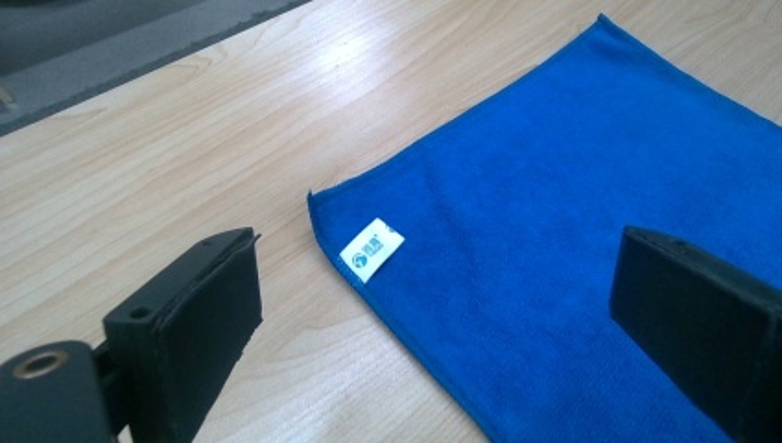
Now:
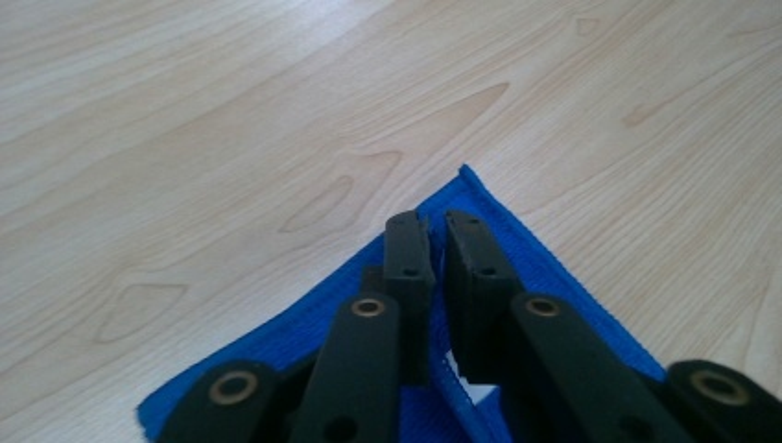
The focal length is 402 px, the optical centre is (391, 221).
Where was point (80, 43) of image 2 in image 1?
[282, 70]
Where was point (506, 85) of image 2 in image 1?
[536, 66]
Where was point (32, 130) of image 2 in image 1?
[271, 113]
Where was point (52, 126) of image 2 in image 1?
[280, 111]
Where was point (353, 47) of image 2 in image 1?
[436, 55]
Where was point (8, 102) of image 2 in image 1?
[255, 102]
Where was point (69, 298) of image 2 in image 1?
[313, 187]
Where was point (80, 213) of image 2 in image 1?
[307, 149]
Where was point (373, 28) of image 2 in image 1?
[446, 44]
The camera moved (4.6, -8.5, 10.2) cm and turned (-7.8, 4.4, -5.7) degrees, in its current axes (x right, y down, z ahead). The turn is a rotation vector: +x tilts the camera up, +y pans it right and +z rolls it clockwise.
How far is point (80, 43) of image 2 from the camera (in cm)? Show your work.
Same point in image 1: (282, 70)
Lens distortion: small
With the camera's turn undone = (282, 70) rotated by (7.8, -4.4, 5.7) degrees = (260, -14)
Shift in x = 260 − 80 = 180 px
Pixels from centre = 260 − 391 = -131 px
Depth = (focal length × move right − pixels from centre × move ahead) ÷ shift = (402 × 4.6 − (-131) × 10.2) ÷ 180 = (1849.2 − (-1336.2)) ÷ 180 = 3185.4 ÷ 180 = 17.7 cm
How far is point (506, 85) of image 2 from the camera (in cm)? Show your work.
Same point in image 1: (536, 66)
Lens distortion: small
With the camera's turn undone = (536, 66) rotated by (7.8, -4.4, 5.7) degrees = (528, 19)
Shift in y = 19 − 85 = -66 px
Pixels from centre = 19 − 221 = -202 px
Depth = (focal length × move down − pixels from centre × move ahead) ÷ shift = (402 × (-8.5) − (-202) × 10.2) ÷ (-66) = (-3417 − (-2060.4)) ÷ (-66) = -1356.6 ÷ (-66) = 20.6 cm
